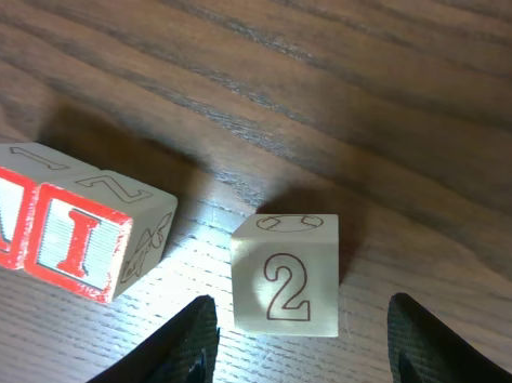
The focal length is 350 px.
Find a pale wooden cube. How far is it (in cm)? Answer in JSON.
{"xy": [104, 214], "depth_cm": 9.9}
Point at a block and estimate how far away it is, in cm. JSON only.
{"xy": [285, 245], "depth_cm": 9.7}
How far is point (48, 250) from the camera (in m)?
0.103
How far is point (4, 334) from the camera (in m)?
0.146
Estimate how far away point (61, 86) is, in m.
0.125
